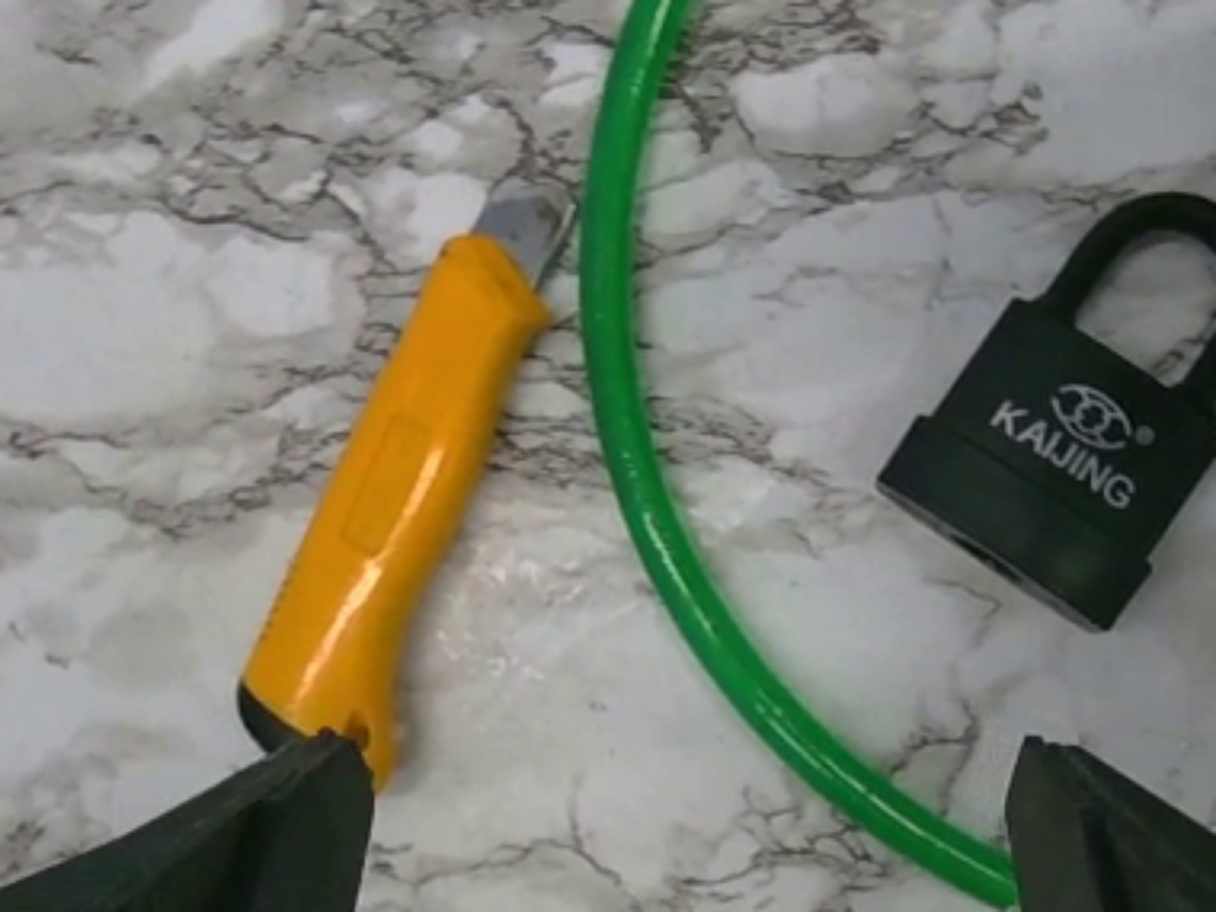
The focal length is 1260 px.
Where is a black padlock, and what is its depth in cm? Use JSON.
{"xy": [1057, 468], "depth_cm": 24.9}
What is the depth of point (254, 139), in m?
0.296
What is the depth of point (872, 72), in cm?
27.8
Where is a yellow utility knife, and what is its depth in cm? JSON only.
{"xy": [324, 664], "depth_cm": 27.4}
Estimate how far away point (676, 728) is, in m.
0.288
